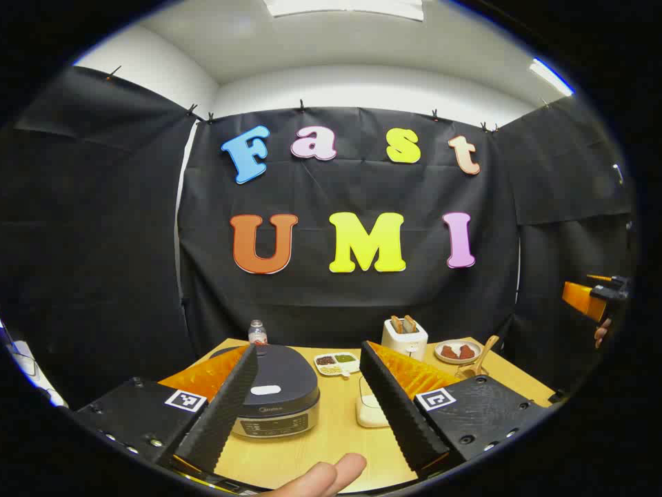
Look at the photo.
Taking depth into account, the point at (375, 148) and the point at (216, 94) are 139.2 centimetres apart.
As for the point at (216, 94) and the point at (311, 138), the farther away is the point at (216, 94).
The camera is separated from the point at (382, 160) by 94.9 centimetres.
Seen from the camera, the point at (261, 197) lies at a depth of 90.7 centimetres.
